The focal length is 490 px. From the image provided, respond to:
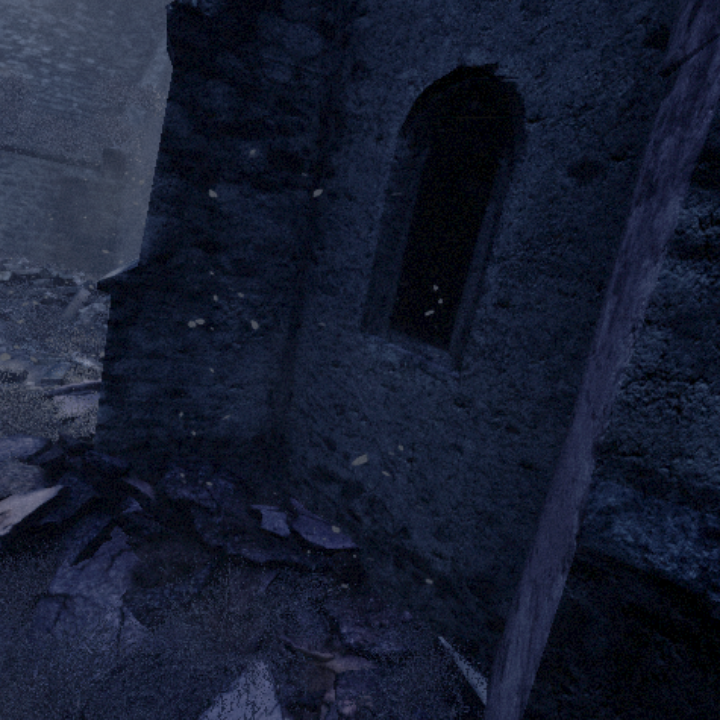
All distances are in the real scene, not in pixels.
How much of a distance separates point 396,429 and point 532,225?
173 cm

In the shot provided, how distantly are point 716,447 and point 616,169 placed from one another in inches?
62.4

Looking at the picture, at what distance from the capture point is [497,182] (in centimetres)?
302

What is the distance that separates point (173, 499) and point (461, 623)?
7.19 feet

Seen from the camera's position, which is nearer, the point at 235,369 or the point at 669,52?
the point at 669,52

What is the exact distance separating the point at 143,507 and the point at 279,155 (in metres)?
2.87

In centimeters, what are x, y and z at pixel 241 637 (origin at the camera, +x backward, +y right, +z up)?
(-336, -75, -181)

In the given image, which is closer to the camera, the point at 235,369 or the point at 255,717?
the point at 255,717

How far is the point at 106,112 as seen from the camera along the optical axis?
41.2ft

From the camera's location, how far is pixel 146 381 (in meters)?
4.03

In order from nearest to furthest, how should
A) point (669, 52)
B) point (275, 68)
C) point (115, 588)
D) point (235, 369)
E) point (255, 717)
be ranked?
point (669, 52) → point (255, 717) → point (115, 588) → point (275, 68) → point (235, 369)

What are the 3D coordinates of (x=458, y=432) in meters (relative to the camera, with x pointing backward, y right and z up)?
(-3.19, 0.66, -0.48)

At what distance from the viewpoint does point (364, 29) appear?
3.57 m

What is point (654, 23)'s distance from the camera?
7.15ft

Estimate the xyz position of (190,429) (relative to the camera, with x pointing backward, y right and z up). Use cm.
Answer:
(-429, -140, -58)

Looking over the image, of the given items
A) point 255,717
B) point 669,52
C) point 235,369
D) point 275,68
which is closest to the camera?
point 669,52

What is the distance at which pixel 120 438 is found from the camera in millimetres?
4113

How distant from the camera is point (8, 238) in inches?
483

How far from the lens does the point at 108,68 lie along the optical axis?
1334 cm

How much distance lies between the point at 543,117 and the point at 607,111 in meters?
0.36

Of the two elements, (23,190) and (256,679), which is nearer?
(256,679)

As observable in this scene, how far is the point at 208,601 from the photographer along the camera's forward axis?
3452 millimetres

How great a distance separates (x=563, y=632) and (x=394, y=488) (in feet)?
6.76
